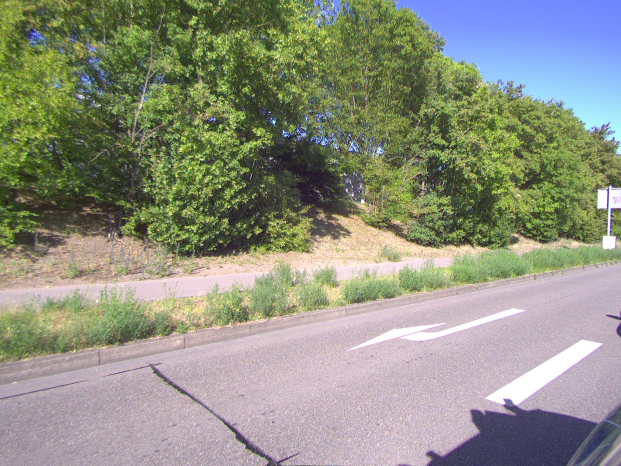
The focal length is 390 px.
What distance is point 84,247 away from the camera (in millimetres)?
9429

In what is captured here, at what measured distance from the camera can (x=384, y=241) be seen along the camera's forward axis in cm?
1702

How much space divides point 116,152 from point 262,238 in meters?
5.02

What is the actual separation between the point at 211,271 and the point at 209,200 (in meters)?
1.89

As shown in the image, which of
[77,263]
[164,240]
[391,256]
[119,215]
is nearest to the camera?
[77,263]

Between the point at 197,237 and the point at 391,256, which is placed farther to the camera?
the point at 391,256

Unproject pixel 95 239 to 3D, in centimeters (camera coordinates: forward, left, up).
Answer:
(987, 554, -16)

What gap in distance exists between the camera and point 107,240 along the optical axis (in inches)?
395

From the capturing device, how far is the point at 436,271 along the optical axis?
35.4 ft

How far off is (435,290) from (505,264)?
3.72 m

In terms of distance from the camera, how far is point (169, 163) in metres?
10.1

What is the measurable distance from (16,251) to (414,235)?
14908 millimetres

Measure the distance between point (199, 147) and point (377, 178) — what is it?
11768 millimetres

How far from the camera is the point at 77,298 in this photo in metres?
5.73

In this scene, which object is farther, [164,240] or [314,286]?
[164,240]

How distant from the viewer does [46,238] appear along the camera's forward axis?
9296 mm

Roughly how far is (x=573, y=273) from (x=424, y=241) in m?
5.94

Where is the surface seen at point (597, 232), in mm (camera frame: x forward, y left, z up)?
(34970, -25836, 70)

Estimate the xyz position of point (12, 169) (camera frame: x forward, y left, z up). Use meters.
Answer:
(8.62, 6.74, 1.37)

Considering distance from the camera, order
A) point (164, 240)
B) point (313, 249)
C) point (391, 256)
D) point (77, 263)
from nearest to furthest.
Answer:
point (77, 263), point (164, 240), point (313, 249), point (391, 256)

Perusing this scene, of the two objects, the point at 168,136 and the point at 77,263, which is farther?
the point at 168,136

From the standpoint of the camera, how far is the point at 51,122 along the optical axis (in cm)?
853

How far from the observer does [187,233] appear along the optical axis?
1015cm
